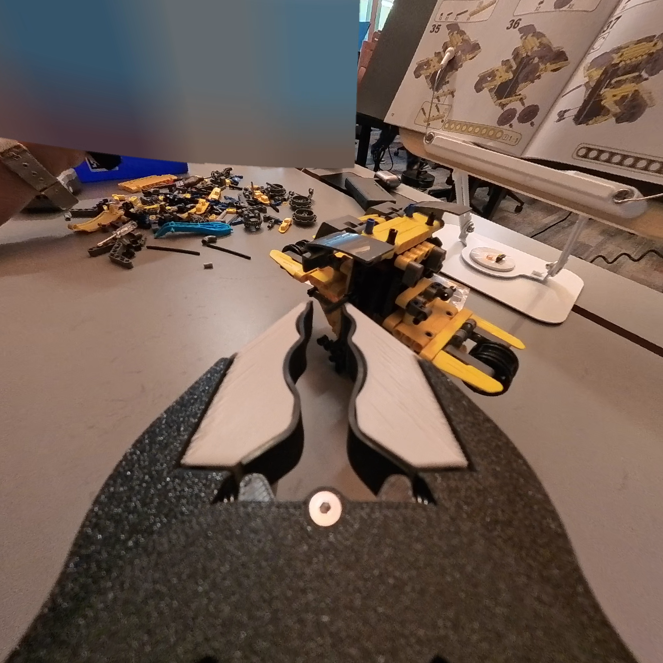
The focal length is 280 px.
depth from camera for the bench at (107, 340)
24.1 cm

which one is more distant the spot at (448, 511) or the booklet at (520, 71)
The booklet at (520, 71)

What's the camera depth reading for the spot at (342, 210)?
49.9 cm

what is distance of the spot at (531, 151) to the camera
25.9 cm

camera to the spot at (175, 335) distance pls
25.4 cm

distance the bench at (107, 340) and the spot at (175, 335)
5.4 cm

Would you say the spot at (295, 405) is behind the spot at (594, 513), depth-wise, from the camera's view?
No

